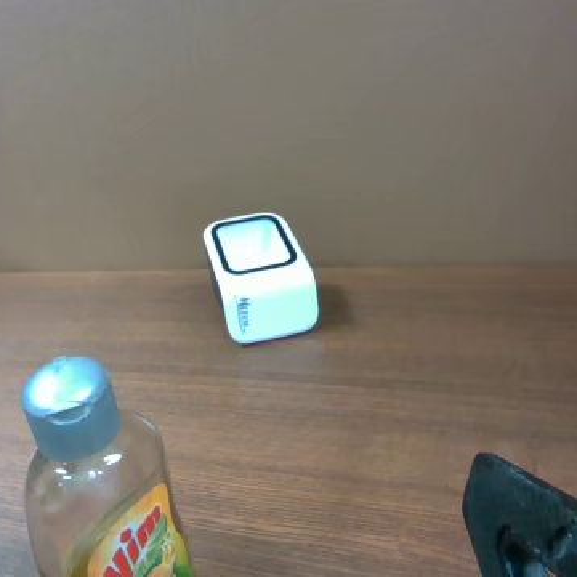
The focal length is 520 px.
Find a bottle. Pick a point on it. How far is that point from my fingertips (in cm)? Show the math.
Where the fingertips would meet: at (212, 478), depth ≈ 9.5 cm
Bottle: at (103, 521), depth ≈ 18.6 cm
Forward = object depth − fingertip depth = 18.6 − 9.5 = 9.1 cm
Right of the fingertips ≈ -4.0 cm
Down from the fingertips ≈ 4.9 cm
Total distance = √(forward² + right² + down²) = √(9.1² + (-4.0)² + 4.9²) = 11.1 cm
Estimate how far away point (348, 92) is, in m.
0.537
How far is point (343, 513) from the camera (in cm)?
31.0
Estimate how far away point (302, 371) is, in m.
0.447
